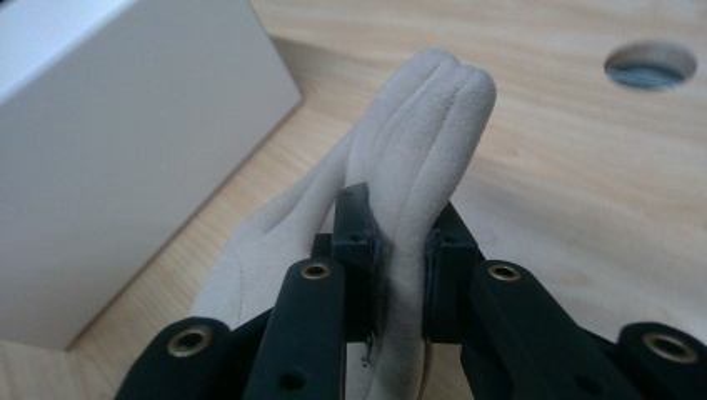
[INFO] point (537,159) camera distance: 23.3 cm.
[INFO] point (627,117) depth: 23.0 cm.
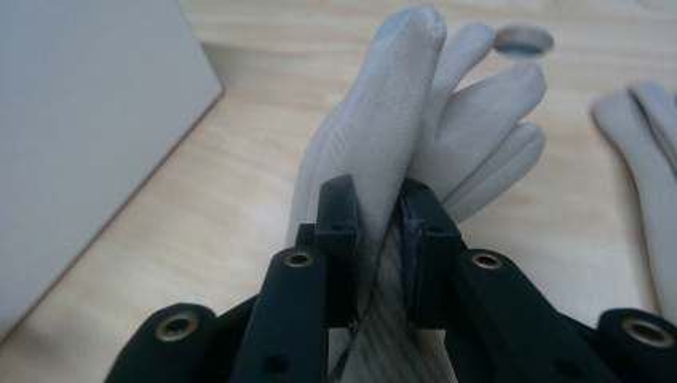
[INFO] point (42,161) camera distance: 20.1 cm.
[INFO] point (249,155) depth: 26.7 cm.
